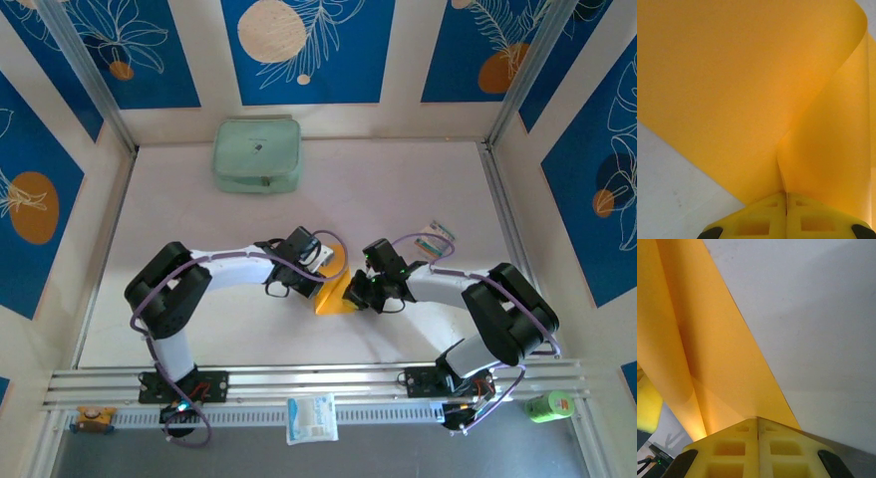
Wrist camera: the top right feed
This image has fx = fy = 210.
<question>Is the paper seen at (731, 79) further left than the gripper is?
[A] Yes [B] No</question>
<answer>[A]</answer>
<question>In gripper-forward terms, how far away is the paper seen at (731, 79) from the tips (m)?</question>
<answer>0.017 m</answer>
